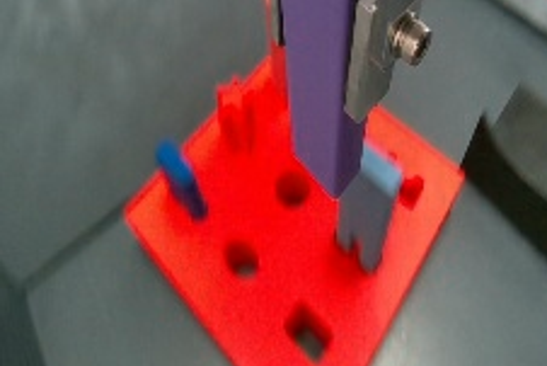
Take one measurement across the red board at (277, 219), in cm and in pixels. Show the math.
True size ≈ 23.0 cm
Edges: (187, 143), (392, 317)
Apparent size = √((392 − 187)² + (317 − 143)²) = 269 px
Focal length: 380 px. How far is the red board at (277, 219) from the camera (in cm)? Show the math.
Depth = focal length × true size ÷ apparent size = 380 × 23.0 ÷ 269 = 32.5 cm
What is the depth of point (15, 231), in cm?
36.3
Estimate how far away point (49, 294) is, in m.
0.37
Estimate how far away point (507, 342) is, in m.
0.34
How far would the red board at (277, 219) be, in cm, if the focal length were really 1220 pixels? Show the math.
Depth = focal length × true size ÷ apparent size = 1220 × 23.0 ÷ 269 = 104.3 cm
